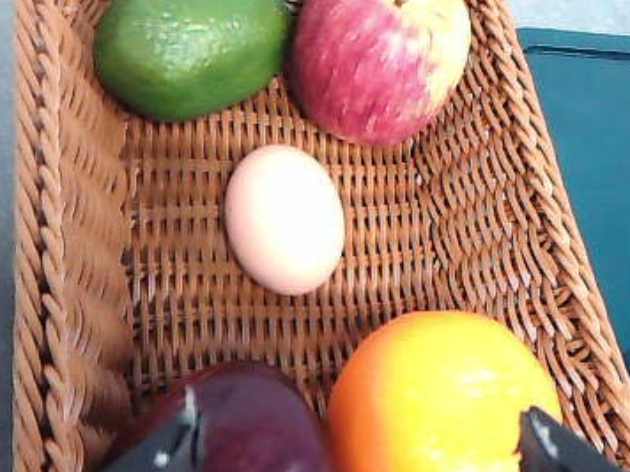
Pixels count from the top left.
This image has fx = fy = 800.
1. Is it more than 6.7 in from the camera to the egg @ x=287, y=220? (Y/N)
Y
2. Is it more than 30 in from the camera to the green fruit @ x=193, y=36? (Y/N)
N
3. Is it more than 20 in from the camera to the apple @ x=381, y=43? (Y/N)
N
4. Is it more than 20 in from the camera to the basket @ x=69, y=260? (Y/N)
N
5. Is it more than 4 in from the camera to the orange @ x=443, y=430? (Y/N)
Y
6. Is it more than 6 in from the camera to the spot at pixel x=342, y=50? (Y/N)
Y
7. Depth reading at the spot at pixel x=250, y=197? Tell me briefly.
The camera is 11.7 in from the spot at pixel x=250, y=197.
